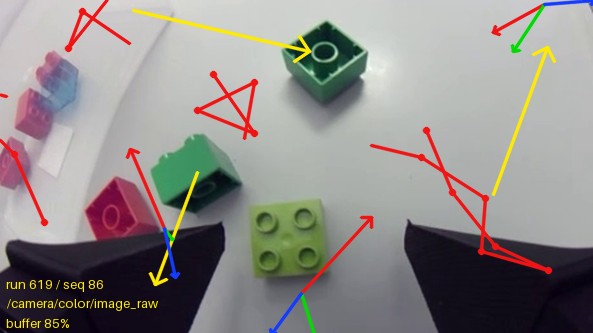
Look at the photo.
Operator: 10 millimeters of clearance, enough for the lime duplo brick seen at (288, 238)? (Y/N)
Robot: N.
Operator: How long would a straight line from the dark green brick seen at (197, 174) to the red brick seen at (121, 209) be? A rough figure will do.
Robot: 56 millimeters.
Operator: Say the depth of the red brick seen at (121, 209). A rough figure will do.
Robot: 126 millimeters.
